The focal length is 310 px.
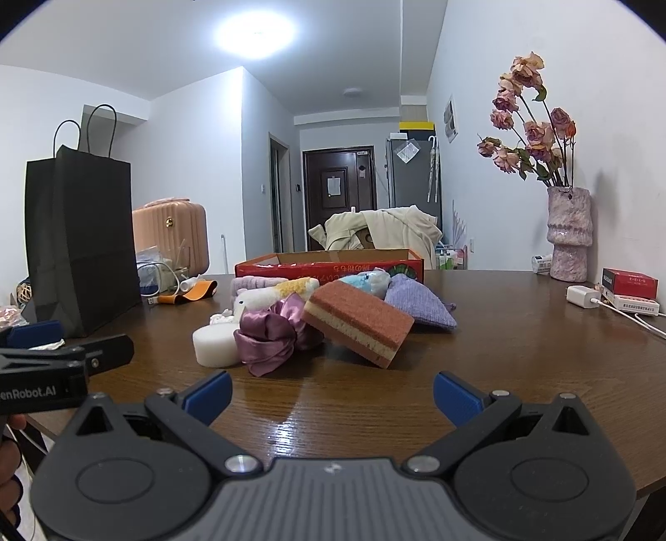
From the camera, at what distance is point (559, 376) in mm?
226

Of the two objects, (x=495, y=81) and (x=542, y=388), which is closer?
(x=542, y=388)

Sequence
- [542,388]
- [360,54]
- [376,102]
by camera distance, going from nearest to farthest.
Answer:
[542,388]
[360,54]
[376,102]

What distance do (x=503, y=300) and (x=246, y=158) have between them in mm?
3081

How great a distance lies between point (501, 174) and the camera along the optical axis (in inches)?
48.23

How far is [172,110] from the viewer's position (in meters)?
2.715

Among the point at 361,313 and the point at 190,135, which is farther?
the point at 190,135

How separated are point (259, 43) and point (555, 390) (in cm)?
326.0

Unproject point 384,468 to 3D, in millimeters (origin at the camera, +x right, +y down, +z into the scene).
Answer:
(10, 33, 55)

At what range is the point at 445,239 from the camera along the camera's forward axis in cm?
287.3

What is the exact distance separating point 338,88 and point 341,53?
2.980 ft

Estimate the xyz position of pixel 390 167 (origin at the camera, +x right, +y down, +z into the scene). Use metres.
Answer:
(0.574, -1.405, 2.993)

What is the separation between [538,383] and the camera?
22.2 cm

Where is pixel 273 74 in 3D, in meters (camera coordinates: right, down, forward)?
(-0.709, -2.597, 2.798)

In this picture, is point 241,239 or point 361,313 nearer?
point 361,313

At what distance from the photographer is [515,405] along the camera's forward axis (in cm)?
7.6

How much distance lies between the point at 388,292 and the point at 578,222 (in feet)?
1.845

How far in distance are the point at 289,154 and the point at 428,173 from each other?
2.266 meters

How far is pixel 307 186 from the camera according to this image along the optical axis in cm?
486.5

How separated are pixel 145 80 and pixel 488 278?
3.726m

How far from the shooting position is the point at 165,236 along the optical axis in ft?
2.446

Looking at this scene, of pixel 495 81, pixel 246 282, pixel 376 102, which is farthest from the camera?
pixel 376 102

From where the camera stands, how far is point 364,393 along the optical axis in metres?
0.245
